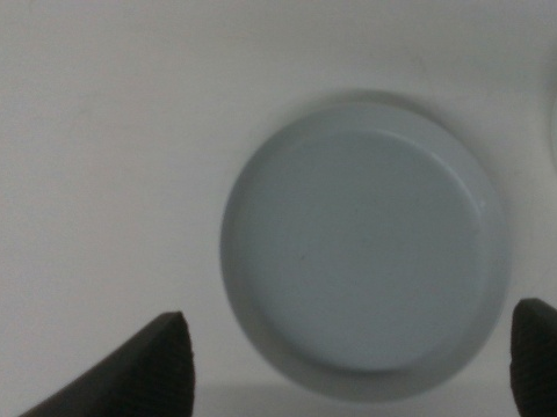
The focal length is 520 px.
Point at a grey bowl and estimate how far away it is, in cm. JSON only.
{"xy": [362, 242], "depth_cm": 33.3}
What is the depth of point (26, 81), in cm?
31.9
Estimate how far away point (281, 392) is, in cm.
30.4
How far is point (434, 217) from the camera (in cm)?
34.5
